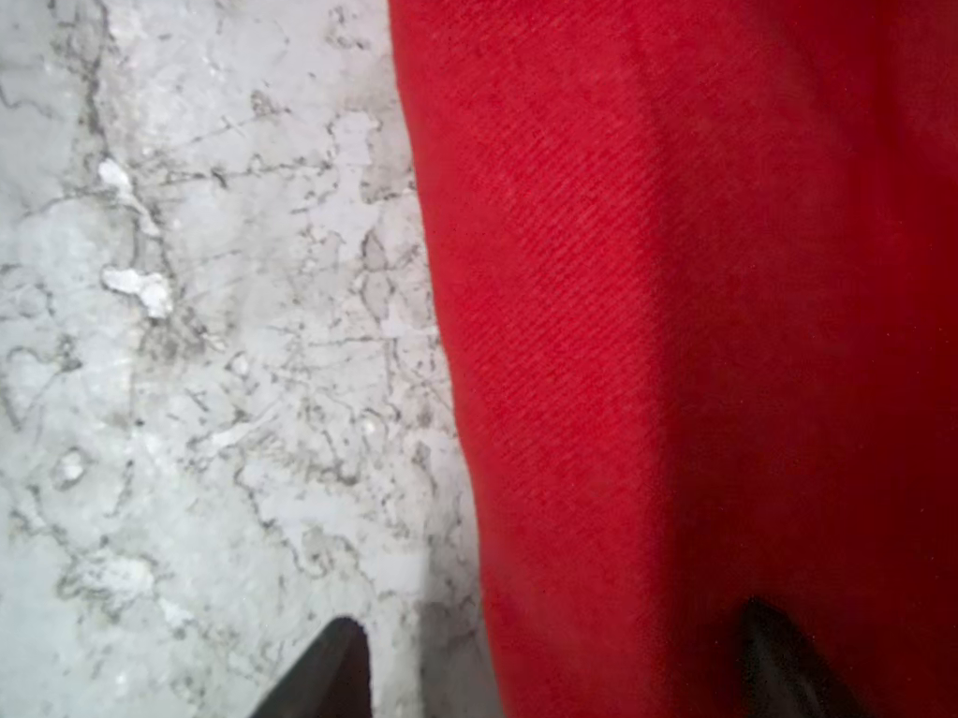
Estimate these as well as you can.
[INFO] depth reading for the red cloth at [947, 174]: 9.6cm.
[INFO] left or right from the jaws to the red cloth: Right.
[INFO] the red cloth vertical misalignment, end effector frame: Up by 6.1cm.
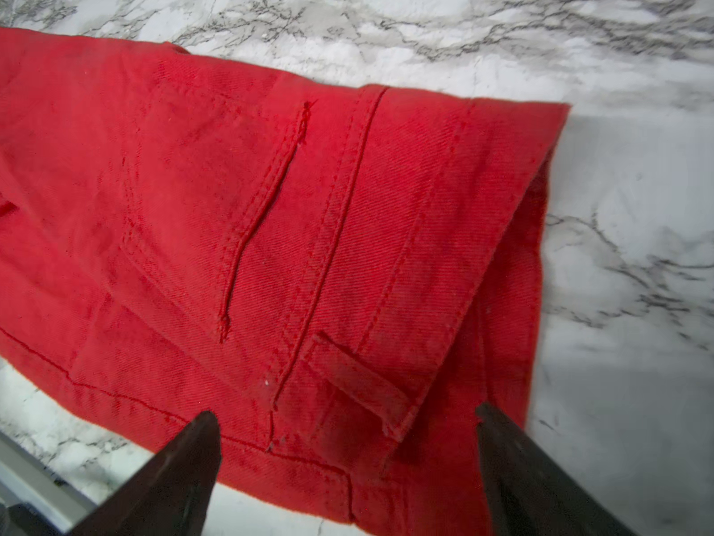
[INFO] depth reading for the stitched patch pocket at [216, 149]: 16.7cm.
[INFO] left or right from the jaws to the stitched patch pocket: Left.
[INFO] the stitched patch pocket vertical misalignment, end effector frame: Up by 6.5cm.
